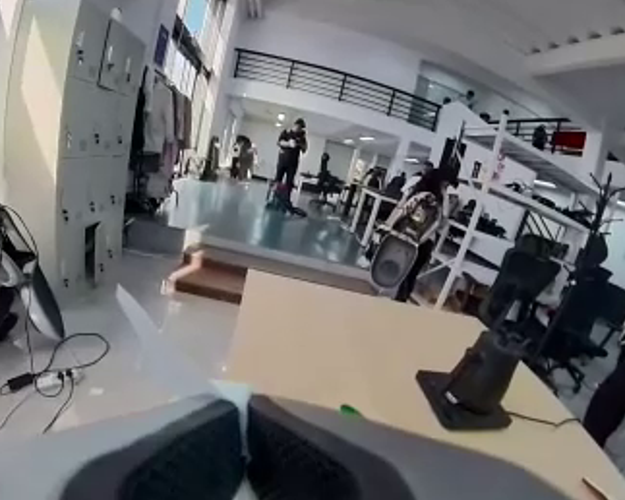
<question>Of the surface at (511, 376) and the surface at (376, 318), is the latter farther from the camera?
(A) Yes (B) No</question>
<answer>A</answer>
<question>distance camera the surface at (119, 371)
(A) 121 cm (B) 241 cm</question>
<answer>A</answer>
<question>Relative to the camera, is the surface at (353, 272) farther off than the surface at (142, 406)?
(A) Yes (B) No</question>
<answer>A</answer>
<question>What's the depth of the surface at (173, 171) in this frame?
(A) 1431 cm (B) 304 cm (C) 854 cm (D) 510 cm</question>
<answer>B</answer>
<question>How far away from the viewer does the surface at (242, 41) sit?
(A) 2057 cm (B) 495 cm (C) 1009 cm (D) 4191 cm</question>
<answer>B</answer>
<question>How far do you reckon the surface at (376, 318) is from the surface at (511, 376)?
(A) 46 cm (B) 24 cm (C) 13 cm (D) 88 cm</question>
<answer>A</answer>
